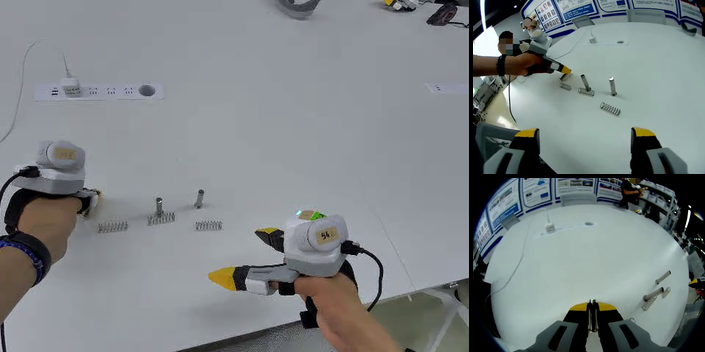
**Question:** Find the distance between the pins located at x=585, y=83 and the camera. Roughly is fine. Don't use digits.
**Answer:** twenty-eight centimetres

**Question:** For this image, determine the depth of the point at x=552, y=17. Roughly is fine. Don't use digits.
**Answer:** two hundred forty centimetres

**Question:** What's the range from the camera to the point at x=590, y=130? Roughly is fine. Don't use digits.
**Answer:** twenty-one centimetres

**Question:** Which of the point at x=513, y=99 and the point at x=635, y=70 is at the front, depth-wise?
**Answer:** the point at x=635, y=70

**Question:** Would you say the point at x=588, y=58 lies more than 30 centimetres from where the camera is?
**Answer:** yes

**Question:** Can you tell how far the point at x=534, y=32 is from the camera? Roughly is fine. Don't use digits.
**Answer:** twenty-three centimetres

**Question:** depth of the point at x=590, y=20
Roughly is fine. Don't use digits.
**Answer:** one hundred fifty-two centimetres

